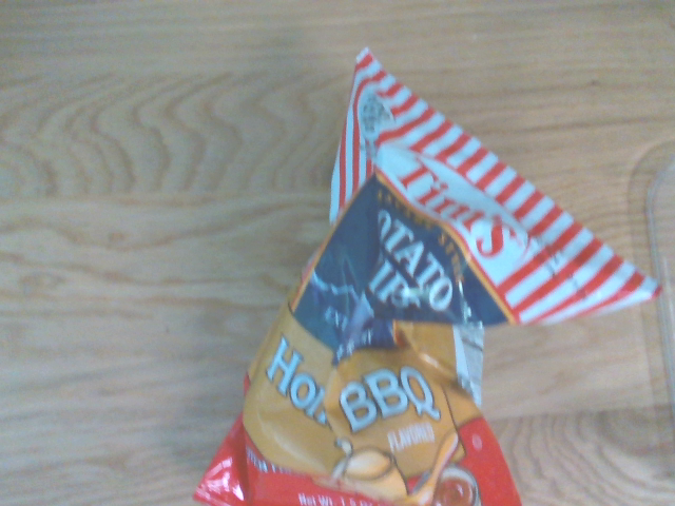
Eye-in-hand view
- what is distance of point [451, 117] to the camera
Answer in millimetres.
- The depth is 291 millimetres.
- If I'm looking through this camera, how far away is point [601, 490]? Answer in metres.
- That's 0.280 metres.
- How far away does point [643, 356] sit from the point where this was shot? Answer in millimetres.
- Roughly 288 millimetres from the viewpoint.
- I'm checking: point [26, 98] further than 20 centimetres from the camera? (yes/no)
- Yes
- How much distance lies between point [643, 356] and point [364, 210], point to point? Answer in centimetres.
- ~16.3 centimetres
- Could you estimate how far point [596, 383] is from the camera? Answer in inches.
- About 11.2 inches from the camera.
